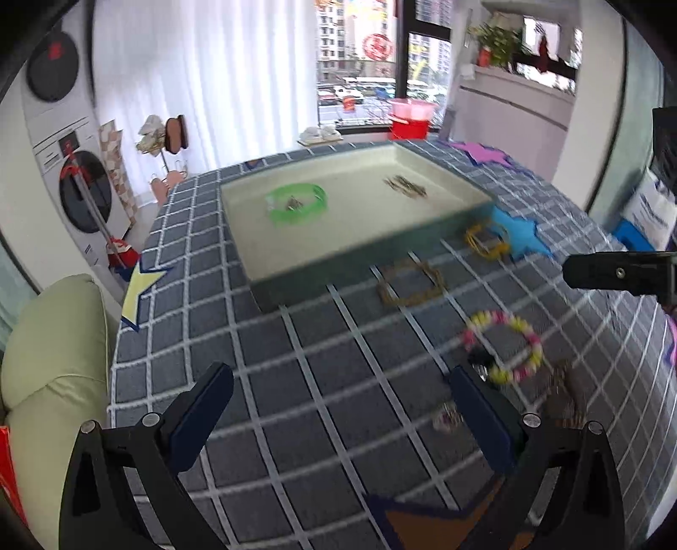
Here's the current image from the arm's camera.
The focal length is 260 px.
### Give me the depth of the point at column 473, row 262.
approximately 235 millimetres

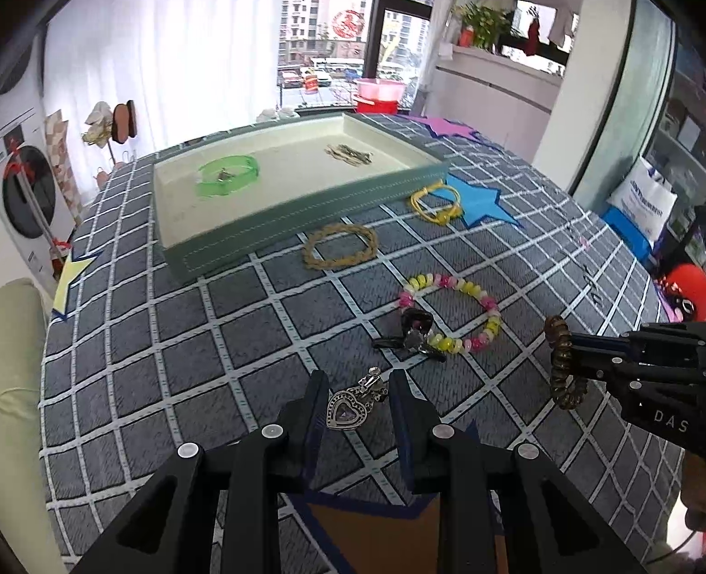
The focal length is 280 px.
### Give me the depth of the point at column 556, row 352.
approximately 132 millimetres

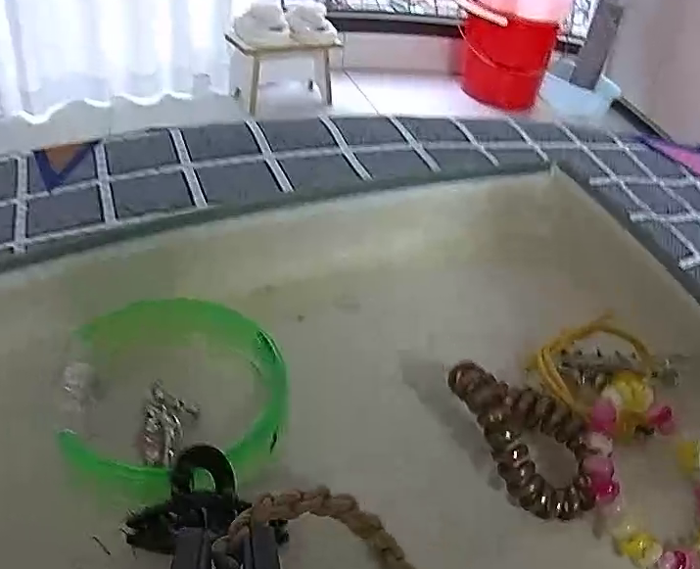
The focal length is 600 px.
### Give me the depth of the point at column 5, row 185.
approximately 276 millimetres

